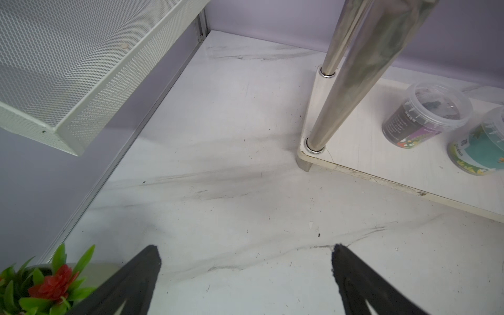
gripper pushed 2 inches where it points... still short of the red-flowered plant at [49, 283]? Return a boolean.
False
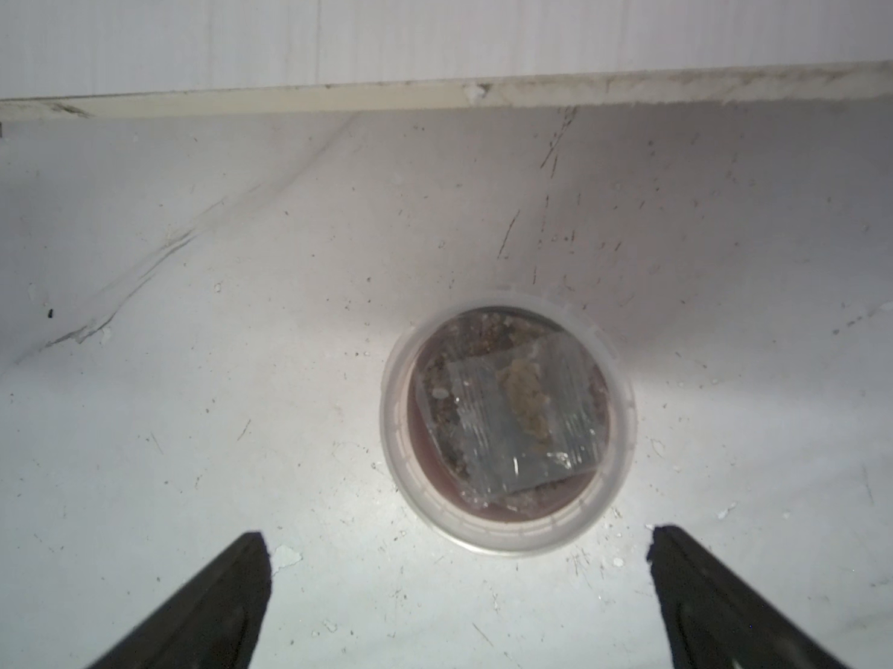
gripper pushed 0.5 inches where it points... still short of the seed container at [507, 430]? Return a boolean.
True
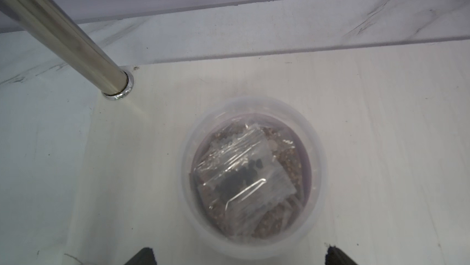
gripper pushed 2 inches where it points... still short of the metal leg at [69, 39]? Return a boolean.
True
